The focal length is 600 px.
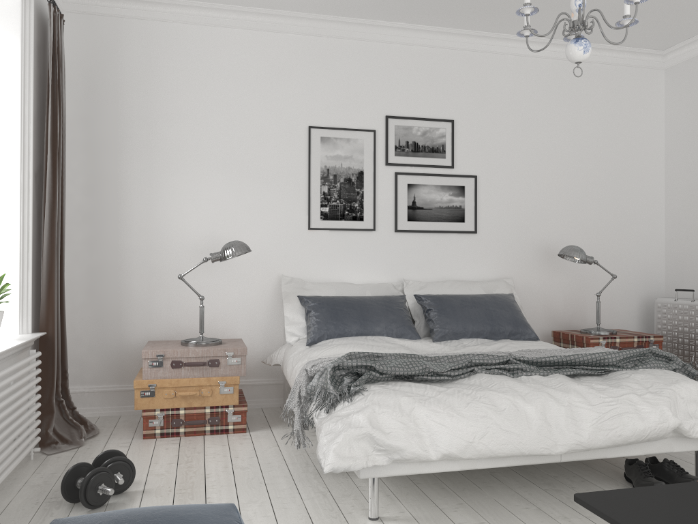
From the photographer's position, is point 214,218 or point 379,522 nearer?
point 379,522

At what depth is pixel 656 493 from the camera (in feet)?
6.65

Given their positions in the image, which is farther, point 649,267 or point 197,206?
point 649,267

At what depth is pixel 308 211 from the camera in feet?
15.5

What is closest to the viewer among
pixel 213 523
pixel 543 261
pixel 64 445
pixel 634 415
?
pixel 213 523

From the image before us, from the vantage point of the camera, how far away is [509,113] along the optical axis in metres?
5.16

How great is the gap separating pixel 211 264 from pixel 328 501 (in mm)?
2290

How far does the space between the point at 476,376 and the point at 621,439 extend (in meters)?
0.69

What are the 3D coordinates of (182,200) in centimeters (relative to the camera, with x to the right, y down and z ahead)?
(-124, -46, 450)

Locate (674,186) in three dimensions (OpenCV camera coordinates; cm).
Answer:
(292, -68, 542)

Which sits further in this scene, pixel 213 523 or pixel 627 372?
pixel 627 372

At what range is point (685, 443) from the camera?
9.33 ft

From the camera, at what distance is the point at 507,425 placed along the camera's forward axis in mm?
2554

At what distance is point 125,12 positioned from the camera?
4.40m

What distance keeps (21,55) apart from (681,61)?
5.20m

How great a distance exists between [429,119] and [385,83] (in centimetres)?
47

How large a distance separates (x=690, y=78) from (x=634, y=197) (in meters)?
1.10

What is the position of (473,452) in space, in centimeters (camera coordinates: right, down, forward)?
(51, 79, 250)

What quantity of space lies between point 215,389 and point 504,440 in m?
2.01

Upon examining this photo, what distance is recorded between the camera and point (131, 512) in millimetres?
1624

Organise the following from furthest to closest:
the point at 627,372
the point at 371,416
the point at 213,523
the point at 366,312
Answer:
the point at 366,312, the point at 627,372, the point at 371,416, the point at 213,523

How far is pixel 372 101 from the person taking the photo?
4.87 meters

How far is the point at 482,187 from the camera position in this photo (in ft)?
16.7
